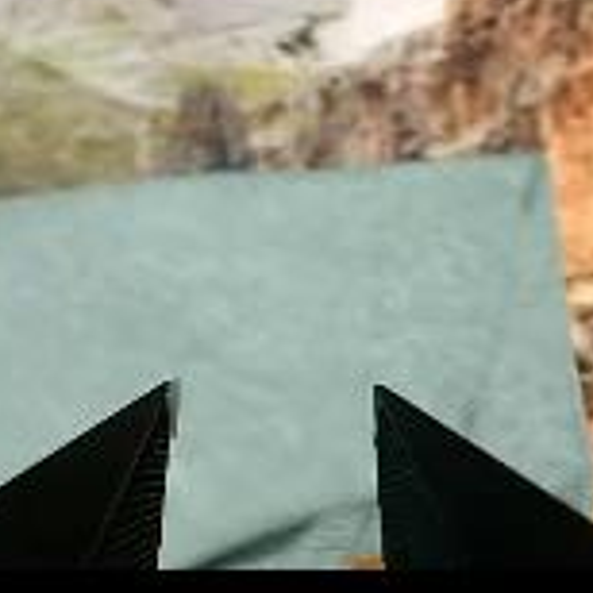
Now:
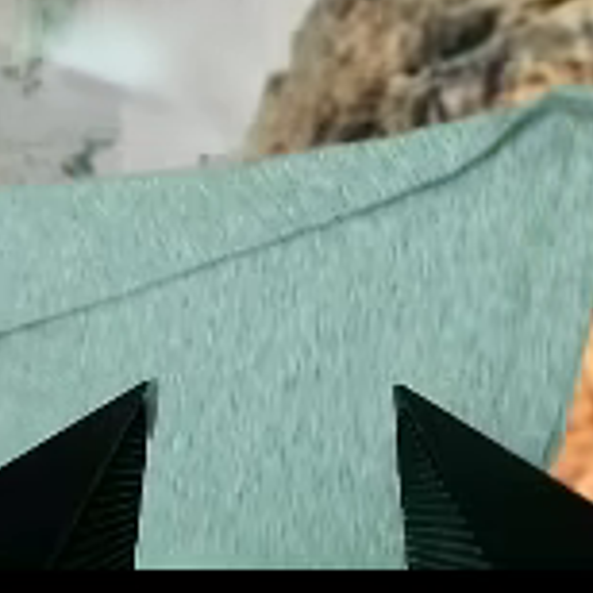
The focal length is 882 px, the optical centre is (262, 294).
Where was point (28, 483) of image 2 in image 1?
on the gripper
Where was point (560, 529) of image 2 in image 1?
on the gripper
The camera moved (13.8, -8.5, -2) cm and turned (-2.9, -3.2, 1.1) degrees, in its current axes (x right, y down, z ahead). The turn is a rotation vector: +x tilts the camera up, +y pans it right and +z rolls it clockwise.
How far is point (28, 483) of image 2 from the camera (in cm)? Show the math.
In image 1: it moves with the camera, so can't triangulate
Depth: about 14.4 cm
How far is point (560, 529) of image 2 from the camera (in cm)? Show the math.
In image 1: it moves with the camera, so can't triangulate
Depth: about 13.1 cm
